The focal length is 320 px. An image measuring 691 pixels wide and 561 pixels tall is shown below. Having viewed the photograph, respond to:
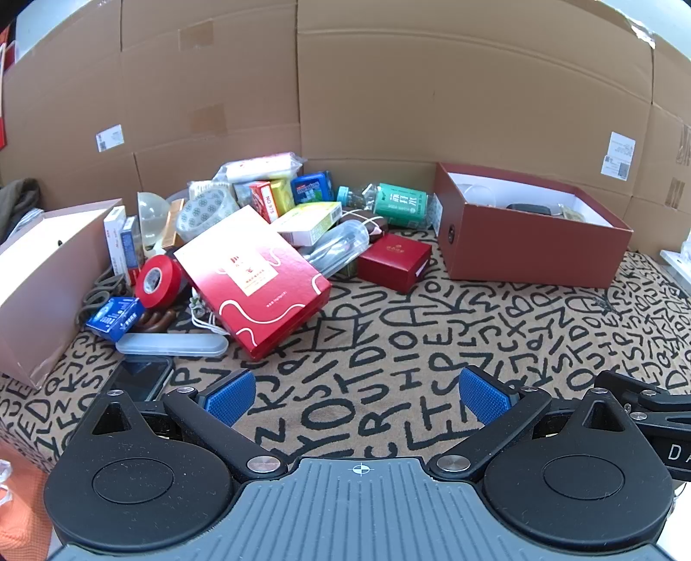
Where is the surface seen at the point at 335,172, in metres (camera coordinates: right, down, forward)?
(-0.038, -0.202, 0.515)

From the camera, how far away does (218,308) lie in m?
0.277

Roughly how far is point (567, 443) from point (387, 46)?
0.519 m

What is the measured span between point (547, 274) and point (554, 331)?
0.345 ft

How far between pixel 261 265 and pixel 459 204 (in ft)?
0.789

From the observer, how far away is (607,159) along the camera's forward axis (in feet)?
1.456

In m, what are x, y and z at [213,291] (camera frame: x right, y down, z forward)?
(-0.138, -0.001, 0.284)

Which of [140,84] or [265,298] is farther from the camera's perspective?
[140,84]

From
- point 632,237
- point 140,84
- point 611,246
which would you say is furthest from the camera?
point 632,237

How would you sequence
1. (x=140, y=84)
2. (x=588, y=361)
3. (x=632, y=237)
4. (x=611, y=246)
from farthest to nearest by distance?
(x=632, y=237) → (x=140, y=84) → (x=611, y=246) → (x=588, y=361)

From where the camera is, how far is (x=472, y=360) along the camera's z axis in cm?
30.0

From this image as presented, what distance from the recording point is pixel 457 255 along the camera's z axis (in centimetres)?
39.0

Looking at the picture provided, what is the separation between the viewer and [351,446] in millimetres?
227

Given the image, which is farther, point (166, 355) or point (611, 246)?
point (611, 246)

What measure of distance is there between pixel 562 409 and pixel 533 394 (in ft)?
0.037

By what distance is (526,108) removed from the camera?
0.417 metres

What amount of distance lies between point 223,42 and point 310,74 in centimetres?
16.5

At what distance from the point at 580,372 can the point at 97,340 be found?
22.58 inches

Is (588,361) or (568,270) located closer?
(588,361)

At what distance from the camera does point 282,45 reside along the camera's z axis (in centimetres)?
38.4

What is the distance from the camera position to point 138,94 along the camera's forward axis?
404 millimetres

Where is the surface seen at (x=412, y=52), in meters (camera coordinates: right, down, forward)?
(0.081, -0.364, 0.383)

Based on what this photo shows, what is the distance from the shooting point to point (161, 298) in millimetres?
346
